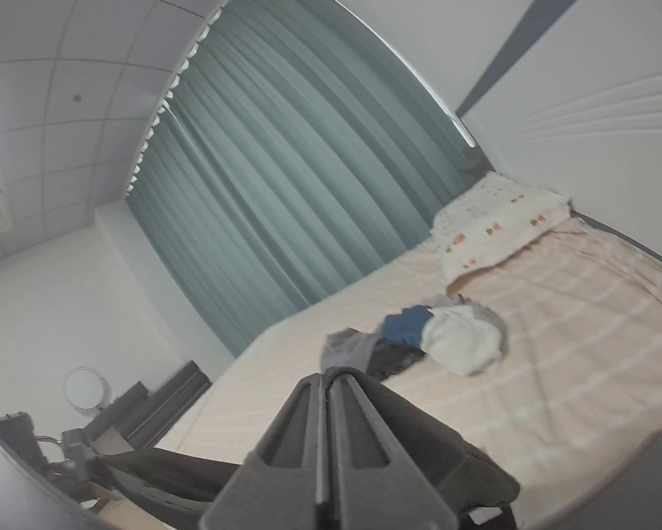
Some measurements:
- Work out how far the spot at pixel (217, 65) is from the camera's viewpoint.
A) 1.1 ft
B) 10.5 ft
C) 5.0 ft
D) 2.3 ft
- C
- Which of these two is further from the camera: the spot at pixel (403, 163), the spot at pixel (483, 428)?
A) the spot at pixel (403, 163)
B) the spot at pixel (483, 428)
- A
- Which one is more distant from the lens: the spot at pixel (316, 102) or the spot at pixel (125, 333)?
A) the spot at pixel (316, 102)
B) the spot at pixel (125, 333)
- B
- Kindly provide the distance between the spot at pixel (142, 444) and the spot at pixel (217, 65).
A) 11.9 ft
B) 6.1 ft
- A
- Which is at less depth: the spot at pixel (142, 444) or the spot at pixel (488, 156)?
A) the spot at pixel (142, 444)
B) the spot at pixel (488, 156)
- B
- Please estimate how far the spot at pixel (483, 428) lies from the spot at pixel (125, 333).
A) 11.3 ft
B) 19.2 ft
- A
